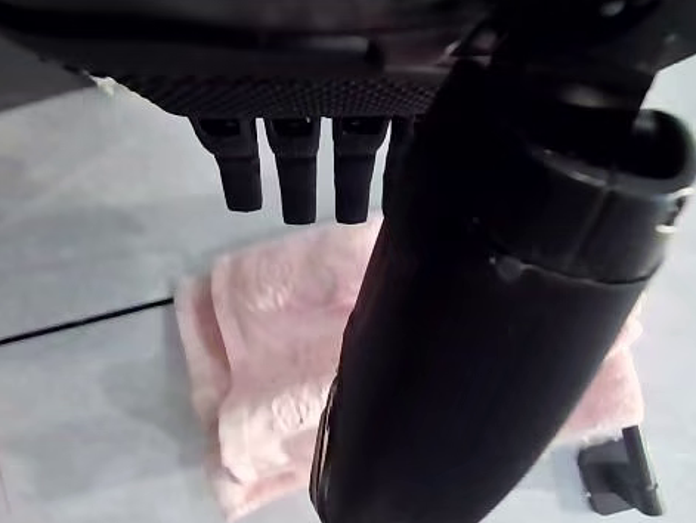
Comparing the point at 272,381 with the point at 93,272, the object at greater depth is the point at 93,272.
The distance from the camera to the point at 475,272 is 4.6 centimetres.
The scene depth at the point at 302,340 is 36.4 centimetres.
The point at 355,120 and the point at 272,381 are 28.6 centimetres apart.
The z-distance from the camera to the point at 89,349 is 43.8 centimetres.
Out of the point at 56,463 and the point at 355,120, closest to the camera is the point at 355,120.
From the point at 89,349 to the point at 93,272 it is 7.3 centimetres.
